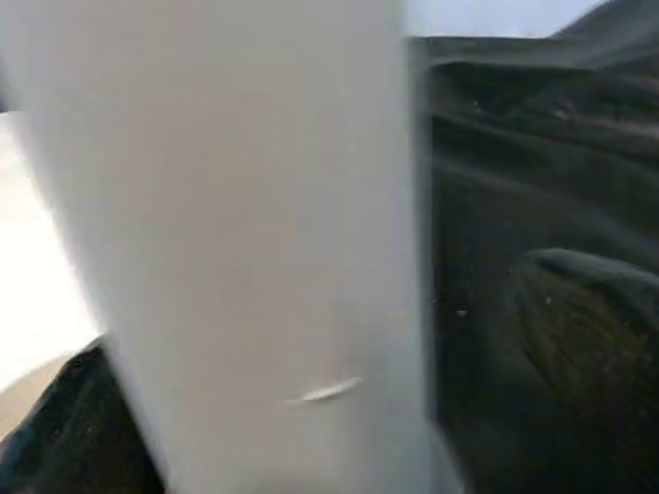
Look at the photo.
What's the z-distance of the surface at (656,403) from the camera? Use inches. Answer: 2.7 inches
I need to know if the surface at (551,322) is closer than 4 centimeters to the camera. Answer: No
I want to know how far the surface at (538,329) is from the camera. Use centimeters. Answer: 8.8 centimeters
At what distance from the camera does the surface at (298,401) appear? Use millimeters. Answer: 62 millimeters
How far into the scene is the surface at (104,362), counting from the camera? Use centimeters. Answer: 6.8 centimeters
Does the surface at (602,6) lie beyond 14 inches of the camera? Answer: Yes
